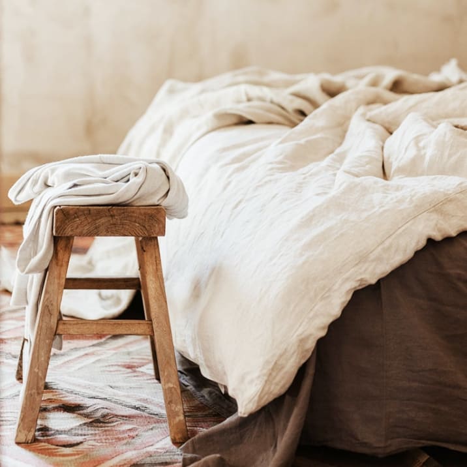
[INFO] the wooden stool leg at [42, 340] len: 0.44 metres.
[INFO] distance from camera to the folded linen throw at [80, 192]: 2.39 metres.
[INFO] the wooden stool leg at [42, 340] width (real): 0.04 metres.
